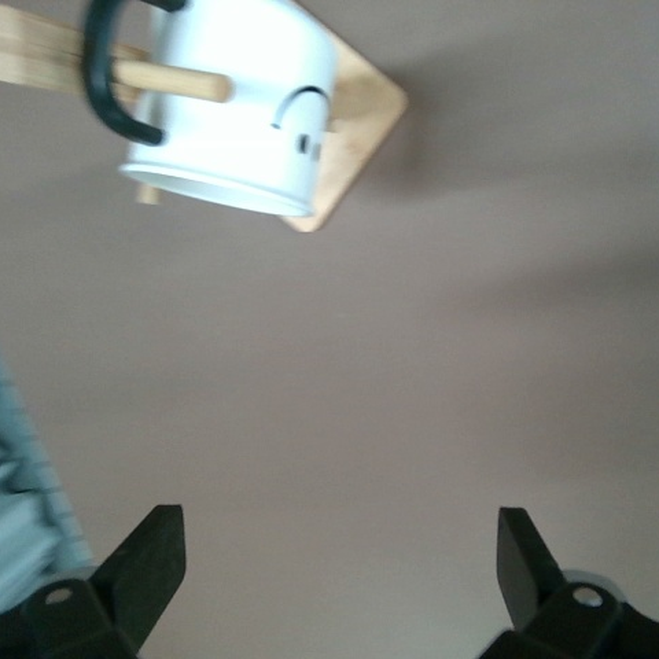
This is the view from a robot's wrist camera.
1. If the image's left-right axis were reversed, which side of the cup would the black handle be on: left or right?
right
2. Scanning the camera image from right to left, does the black handle show up earlier than the gripper?
no
3. Scanning upward from the bottom edge of the image, which of the cup or the black handle do you hit first?
the cup
